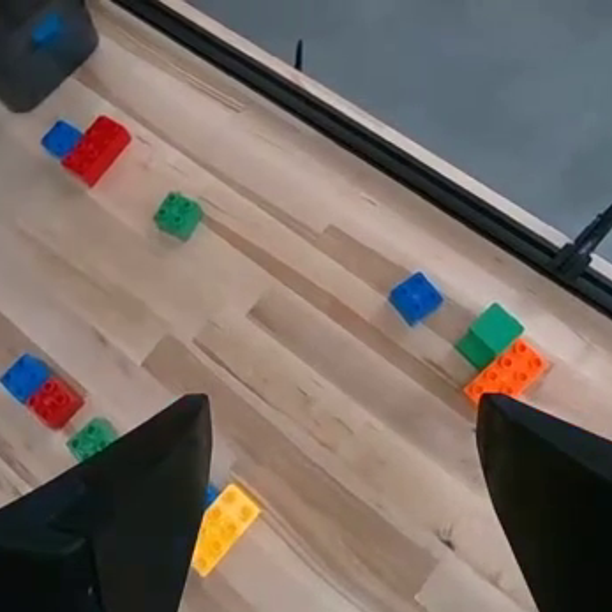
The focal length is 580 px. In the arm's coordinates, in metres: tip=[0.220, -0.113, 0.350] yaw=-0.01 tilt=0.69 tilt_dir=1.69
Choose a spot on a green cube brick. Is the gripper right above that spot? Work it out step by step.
Green cube brick: pixel (177, 217)
Spot straight below the gripper: (358, 490)
Gap right in the image ≈ -0.155 m
Gap up in the image ≈ 0.231 m
Image right, in the arm's axes = (cos(yaw), sin(yaw)) = (cos(-0.01), sin(-0.01)) = (1.000, -0.010)
Image up, in the arm's axes = (-sin(yaw), cos(yaw)) = (0.010, 1.000)
Move = gap right × image right + gap up × image up = -0.155 × (1.000, -0.010) + 0.231 × (0.010, 1.000) = (-0.153, 0.233) m
New position = tip + move = (0.220, -0.113) + (-0.153, 0.233) = (0.067, 0.120) m
Length of the move = √((-0.153)² + 0.233²) = 0.279 m
Lined up (within 0.02 m)? 0.279 ≥ 0.02, so no
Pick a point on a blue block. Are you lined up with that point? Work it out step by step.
Blue block: pixel (417, 298)
Spot straight below the gripper: (358, 490)
Gap right in the image ≈ 0.050 m
Gap up in the image ≈ 0.151 m
Image right, in the arm's axes = (cos(yaw), sin(yaw)) = (cos(-0.01), sin(-0.01)) = (1.000, -0.010)
Image up, in the arm's axes = (-sin(yaw), cos(yaw)) = (0.010, 1.000)
Move = gap right × image right + gap up × image up = 0.050 × (1.000, -0.010) + 0.151 × (0.010, 1.000) = (0.052, 0.150) m
New position = tip + move = (0.220, -0.113) + (0.052, 0.150) = (0.272, 0.037) m
Length of the move = √(0.052² + 0.150²) = 0.159 m
Lined up (within 0.02 m)? 0.159 ≥ 0.02, so no
